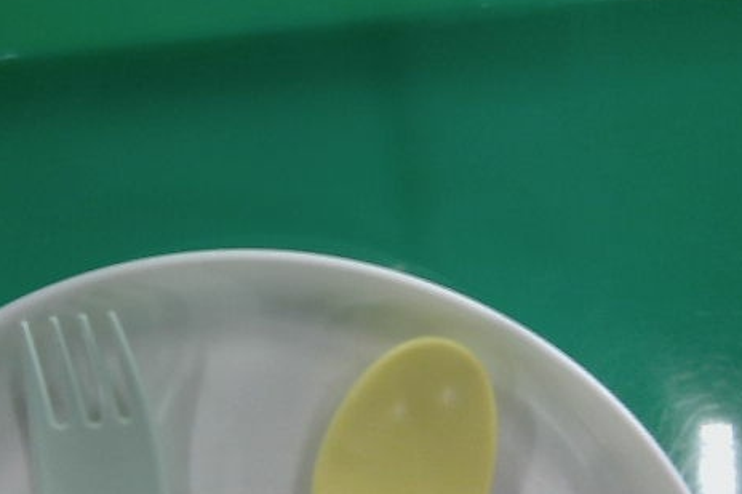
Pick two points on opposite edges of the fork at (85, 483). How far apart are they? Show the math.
Physical size ≈ 2.6 cm
Edge pixels: (34, 489), (164, 474)
Size in the image = √((164 - 34)² + (489 - 474)²) = 131 px
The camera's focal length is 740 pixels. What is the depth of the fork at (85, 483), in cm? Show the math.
Depth = focal length · physical size / size in the image = 740 · 2.6 / 131 = 14.7 cm
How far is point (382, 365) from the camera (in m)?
0.141
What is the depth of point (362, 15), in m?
0.140
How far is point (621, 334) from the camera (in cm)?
14.9
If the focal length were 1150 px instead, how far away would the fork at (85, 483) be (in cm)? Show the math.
Depth = focal length · physical size / size in the image = 1150 · 2.6 / 131 = 22.8 cm
